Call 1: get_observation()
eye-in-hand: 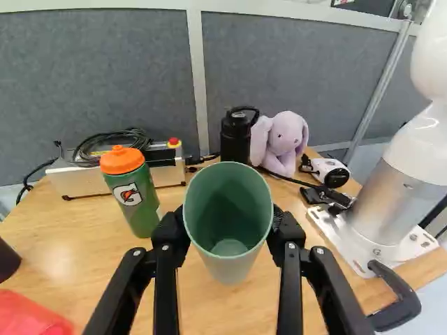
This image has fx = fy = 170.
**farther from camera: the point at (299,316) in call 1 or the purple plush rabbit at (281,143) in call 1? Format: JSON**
{"answer": "purple plush rabbit at (281,143) in call 1"}

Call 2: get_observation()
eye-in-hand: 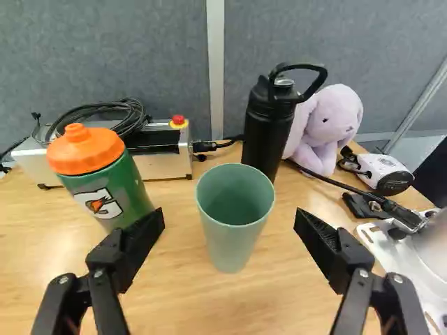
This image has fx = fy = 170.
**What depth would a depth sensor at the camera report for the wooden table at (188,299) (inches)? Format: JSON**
{"answer_in": 9.5}

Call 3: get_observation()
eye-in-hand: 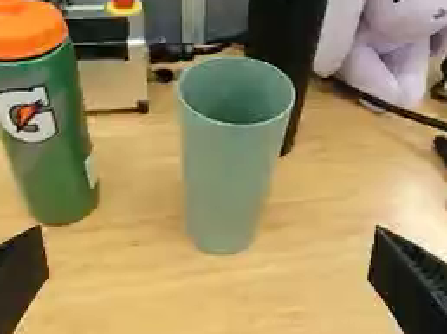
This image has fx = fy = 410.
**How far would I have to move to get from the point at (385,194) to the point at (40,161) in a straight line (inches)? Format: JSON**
{"answer_in": 13.9}

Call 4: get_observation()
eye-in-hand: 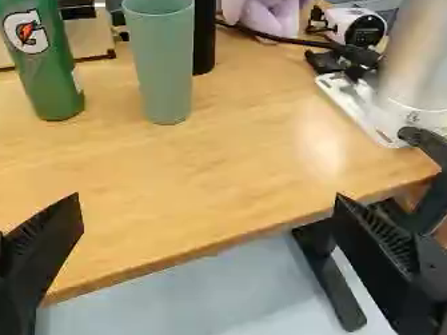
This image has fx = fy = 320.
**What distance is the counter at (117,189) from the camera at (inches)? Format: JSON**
{"answer_in": 14.7}

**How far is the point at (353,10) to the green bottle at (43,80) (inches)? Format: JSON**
{"answer_in": 23.4}

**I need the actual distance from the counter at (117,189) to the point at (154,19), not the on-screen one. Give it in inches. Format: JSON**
{"answer_in": 7.9}

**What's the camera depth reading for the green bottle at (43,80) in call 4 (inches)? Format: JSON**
{"answer_in": 15.7}

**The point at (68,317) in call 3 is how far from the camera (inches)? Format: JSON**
{"answer_in": 13.5}

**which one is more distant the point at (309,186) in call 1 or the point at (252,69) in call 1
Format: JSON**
{"answer": "point at (252,69) in call 1"}

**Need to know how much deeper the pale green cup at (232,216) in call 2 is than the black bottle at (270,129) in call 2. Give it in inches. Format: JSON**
{"answer_in": 1.9}

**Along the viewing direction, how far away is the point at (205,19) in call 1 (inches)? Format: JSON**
{"answer_in": 18.7}

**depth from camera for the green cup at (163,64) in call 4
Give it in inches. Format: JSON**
{"answer_in": 14.8}

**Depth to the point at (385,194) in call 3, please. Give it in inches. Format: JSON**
{"answer_in": 18.3}

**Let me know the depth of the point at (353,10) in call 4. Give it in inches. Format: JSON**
{"answer_in": 24.9}

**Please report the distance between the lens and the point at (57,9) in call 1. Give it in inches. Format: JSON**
{"answer_in": 15.2}

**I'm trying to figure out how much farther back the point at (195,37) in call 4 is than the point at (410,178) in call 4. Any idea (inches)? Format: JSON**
{"answer_in": 3.4}

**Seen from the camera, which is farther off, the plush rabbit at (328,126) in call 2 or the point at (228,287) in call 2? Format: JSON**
{"answer": "plush rabbit at (328,126) in call 2"}

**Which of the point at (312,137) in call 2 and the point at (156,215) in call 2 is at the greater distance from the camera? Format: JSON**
{"answer": "point at (312,137) in call 2"}

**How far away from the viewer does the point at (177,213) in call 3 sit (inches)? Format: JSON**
{"answer_in": 16.8}

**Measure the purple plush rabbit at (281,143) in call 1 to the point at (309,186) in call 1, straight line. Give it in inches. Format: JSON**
{"answer_in": 6.1}

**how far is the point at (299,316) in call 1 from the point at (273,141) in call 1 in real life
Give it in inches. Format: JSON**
{"answer_in": 19.0}

